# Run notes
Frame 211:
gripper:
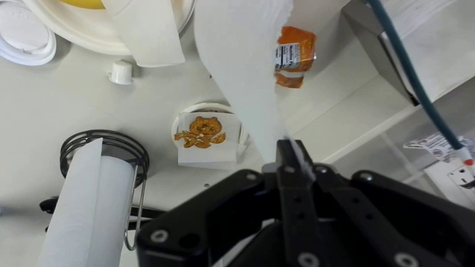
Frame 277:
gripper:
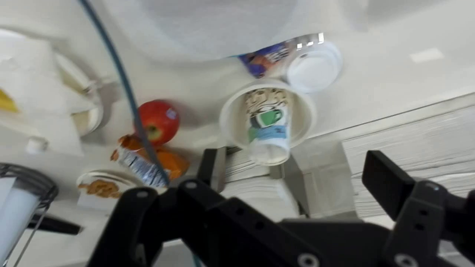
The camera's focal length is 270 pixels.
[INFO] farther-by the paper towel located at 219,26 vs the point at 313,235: 22 cm
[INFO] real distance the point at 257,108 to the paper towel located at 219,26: 14 cm
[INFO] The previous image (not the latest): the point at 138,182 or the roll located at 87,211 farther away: the point at 138,182
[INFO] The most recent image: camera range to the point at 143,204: 10 cm
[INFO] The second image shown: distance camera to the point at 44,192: 66 cm
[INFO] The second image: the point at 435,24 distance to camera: 38 cm
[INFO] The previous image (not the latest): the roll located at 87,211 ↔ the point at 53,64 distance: 23 cm
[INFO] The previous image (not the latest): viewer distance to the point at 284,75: 42 cm
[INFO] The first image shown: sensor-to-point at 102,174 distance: 47 cm
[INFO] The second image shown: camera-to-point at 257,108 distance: 41 cm
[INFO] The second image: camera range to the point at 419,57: 42 cm
